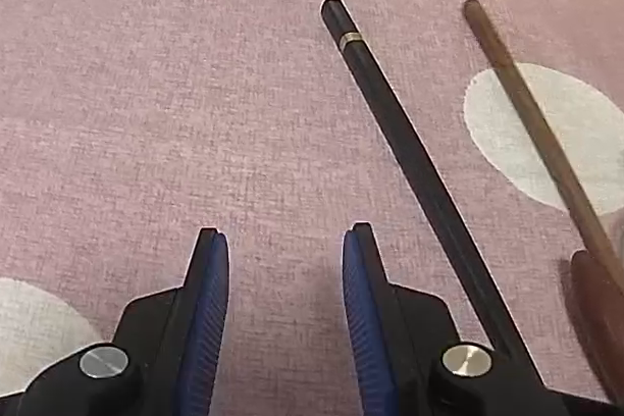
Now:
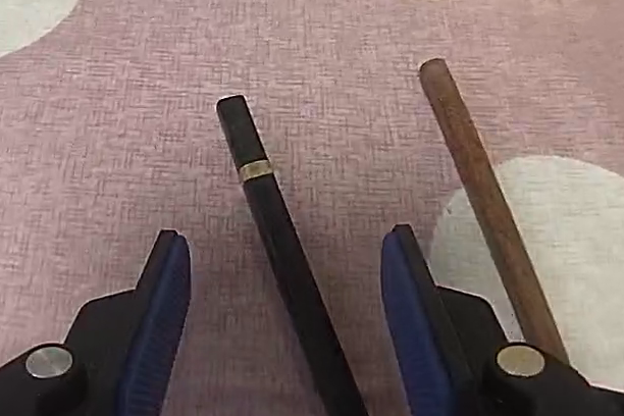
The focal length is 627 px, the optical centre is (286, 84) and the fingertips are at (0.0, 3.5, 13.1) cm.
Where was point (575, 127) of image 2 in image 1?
[554, 55]
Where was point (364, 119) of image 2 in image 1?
[417, 29]
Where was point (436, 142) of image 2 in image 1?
[467, 44]
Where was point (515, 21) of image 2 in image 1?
out of view
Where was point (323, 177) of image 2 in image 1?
[393, 56]
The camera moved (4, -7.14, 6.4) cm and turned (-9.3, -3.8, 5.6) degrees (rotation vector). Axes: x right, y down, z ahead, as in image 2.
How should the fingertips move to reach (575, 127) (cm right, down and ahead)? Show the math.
In image 1: (554, 55)
Lens distortion: large, but it has little effect on this depth
With the camera's turn undone = (554, 55) rotated by (9.3, 3.8, -5.6) degrees = (603, -81)
Disparity in y = -81 − 127 = -208 px
Pixels from centre = -81 − 84 = -165 px
Depth = (focal length × move down − pixels from centre × move ahead) / disparity = (627 × (-7.14) − (-165) × 6.4) / (-208) = (-4476.78 − (-1056)) / (-208) = -3420.78 / (-208) = 16.4 cm
Right of the camera ≈ 8.2 cm
Down from the camera ≈ 1.2 cm
From the fingertips = (right, down, depth) − fingertips = (8.2, 1.2, 16.4) − (0.0, 3.5, 13.1) = (8.2, -2.3, 3.3) cm
Between the fingers? no
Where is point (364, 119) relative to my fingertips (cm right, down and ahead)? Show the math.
In image 1: (417, 29)
Lens distortion: small
With the camera's turn undone = (417, 29) rotated by (9.3, 3.8, -5.6) degrees = (454, -93)
Disparity in y = -93 − 119 = -212 px
Pixels from centre = -93 − 84 = -177 px
Depth = (focal length × move down − pixels from centre × move ahead) / disparity = (627 × (-7.14) − (-177) × 6.4) / (-212) = (-4476.78 − (-1132.8)) / (-212) = -3343.98 / (-212) = 15.8 cm
Right of the camera = (x − centre x) × depth / focal length = (364 − 286) × 15.8 / 627 = 2.0 cm
Down from the camera = (y − centre y) × depth / focal length = (119 − 84) × 15.8 / 627 = 0.9 cm
From the fingertips = (right, down, depth) − fingertips = (2.0, 0.9, 15.8) − (0.0, 3.5, 13.1) = (2.0, -2.6, 2.7) cm
Between the fingers? no
